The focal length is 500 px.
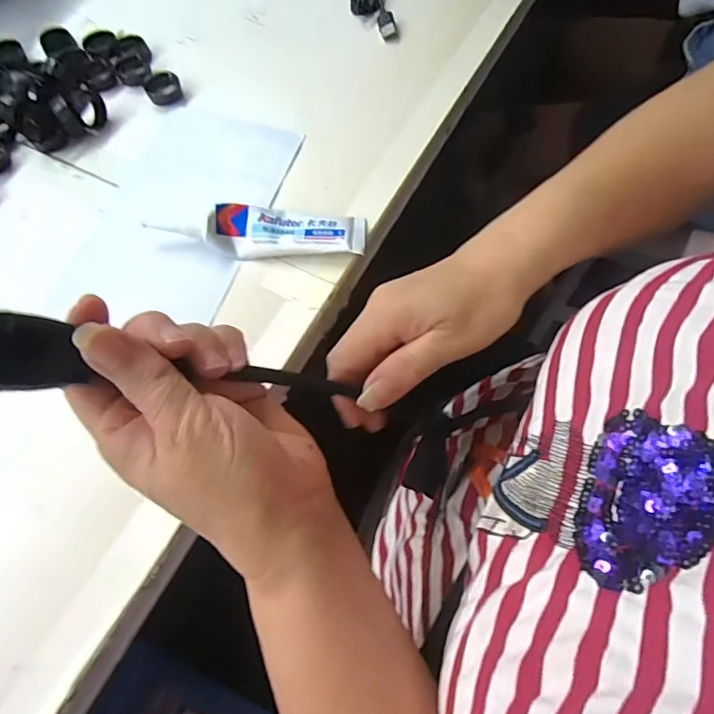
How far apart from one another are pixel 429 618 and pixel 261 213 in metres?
0.273

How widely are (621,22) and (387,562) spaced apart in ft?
2.991

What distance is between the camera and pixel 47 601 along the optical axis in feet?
0.871

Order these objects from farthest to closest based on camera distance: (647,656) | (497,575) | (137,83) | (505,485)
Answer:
1. (137,83)
2. (505,485)
3. (497,575)
4. (647,656)

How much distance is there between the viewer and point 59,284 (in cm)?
35.4

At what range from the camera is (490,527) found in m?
0.231

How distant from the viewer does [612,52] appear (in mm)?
823

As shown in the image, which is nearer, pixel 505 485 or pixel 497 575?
pixel 497 575

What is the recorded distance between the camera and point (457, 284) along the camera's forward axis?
25.6cm

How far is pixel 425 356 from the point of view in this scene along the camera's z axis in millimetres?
256

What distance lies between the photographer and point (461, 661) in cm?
19.7

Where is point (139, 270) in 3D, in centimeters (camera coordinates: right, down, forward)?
(-15.5, -6.2, 35.8)

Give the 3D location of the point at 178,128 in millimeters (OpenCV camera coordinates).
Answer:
(-143, -183, 402)

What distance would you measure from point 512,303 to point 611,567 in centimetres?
13.1

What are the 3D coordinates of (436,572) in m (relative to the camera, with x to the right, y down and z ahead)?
(0.045, 0.122, 0.284)

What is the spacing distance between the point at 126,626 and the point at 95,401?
0.137 metres

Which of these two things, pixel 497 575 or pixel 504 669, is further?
pixel 497 575

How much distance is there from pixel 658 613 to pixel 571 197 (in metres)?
0.203

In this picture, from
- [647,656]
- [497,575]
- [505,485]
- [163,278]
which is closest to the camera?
[647,656]

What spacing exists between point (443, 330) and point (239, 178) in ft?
0.726

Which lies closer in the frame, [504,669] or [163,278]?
[504,669]

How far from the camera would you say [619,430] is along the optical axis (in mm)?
212

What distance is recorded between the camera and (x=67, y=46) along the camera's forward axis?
1.436ft
